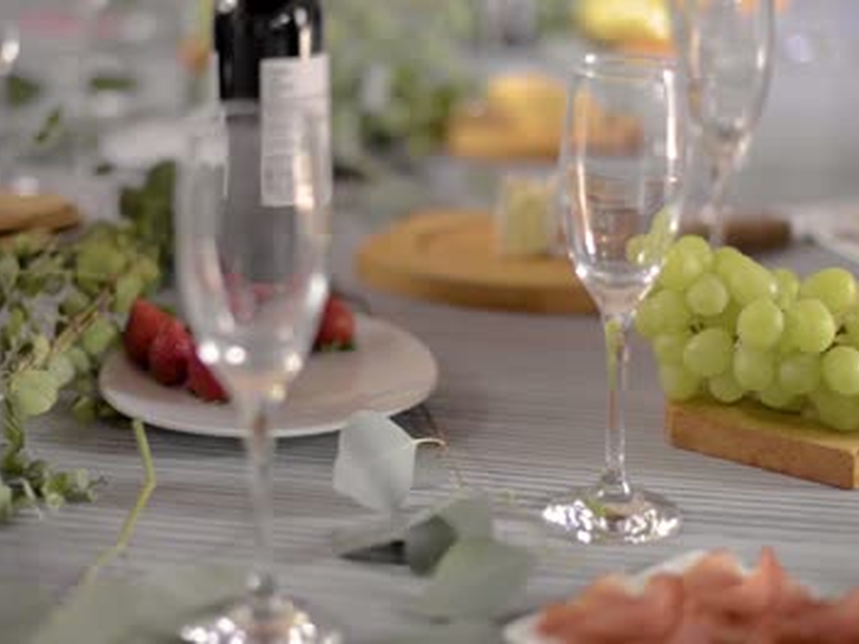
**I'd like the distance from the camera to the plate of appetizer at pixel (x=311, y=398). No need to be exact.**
4 ft.

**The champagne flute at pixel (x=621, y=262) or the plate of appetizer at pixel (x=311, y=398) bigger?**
The champagne flute.

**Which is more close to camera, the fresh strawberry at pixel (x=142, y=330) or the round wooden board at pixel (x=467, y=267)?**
The fresh strawberry.

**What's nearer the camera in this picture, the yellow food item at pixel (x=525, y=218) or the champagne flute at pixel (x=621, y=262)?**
The champagne flute.

